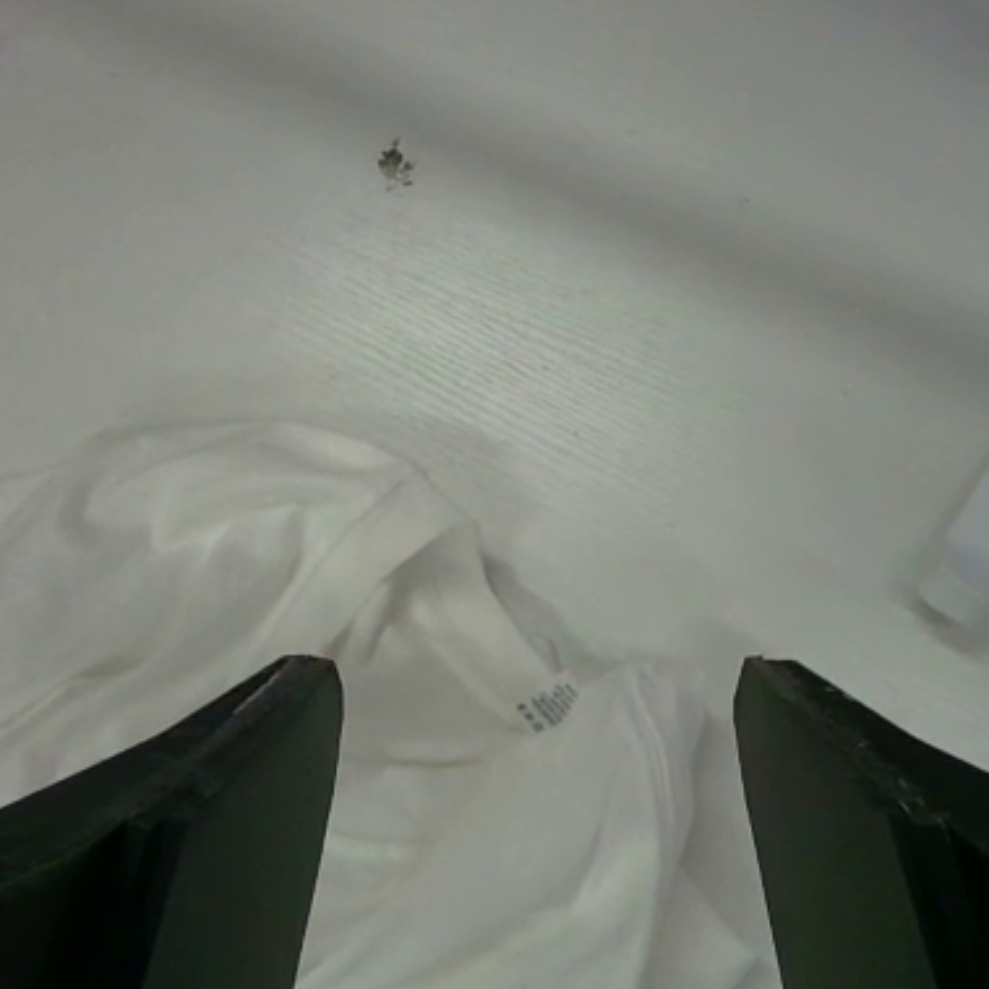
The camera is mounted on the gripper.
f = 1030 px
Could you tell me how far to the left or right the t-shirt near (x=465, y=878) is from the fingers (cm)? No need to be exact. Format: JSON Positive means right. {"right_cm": -2}
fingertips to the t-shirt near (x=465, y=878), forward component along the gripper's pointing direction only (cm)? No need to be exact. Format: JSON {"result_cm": 3}
